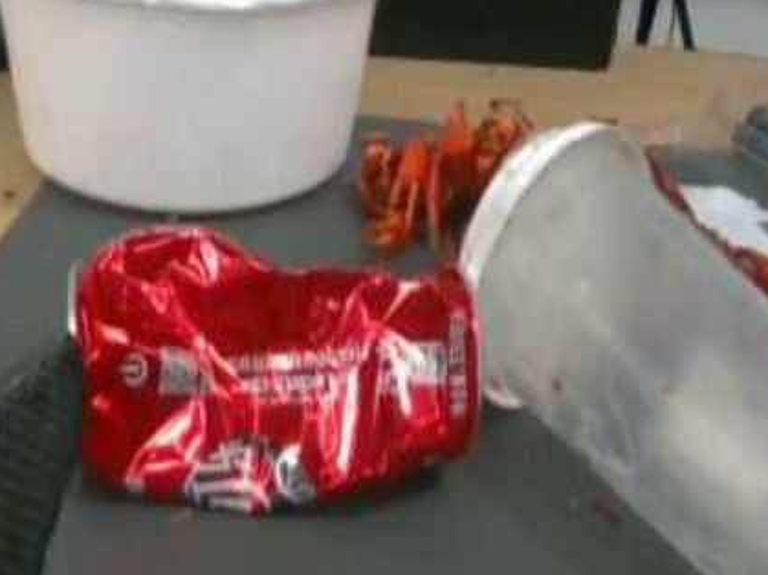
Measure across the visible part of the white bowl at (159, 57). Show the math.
True size ≈ 17.8 cm
Edge pixels: (10, 53), (361, 64)
Size in pixels = √((361 - 10)² + (64 - 53)²) = 351 px
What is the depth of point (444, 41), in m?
0.729
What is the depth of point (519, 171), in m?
0.308
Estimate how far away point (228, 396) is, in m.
0.289
